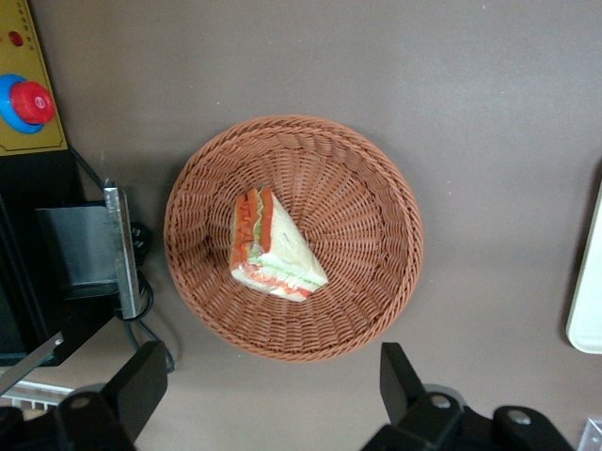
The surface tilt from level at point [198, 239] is 63 deg.
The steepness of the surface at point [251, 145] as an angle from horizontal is 61 deg.
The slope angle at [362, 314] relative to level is 57 deg.
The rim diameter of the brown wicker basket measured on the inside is 27cm.
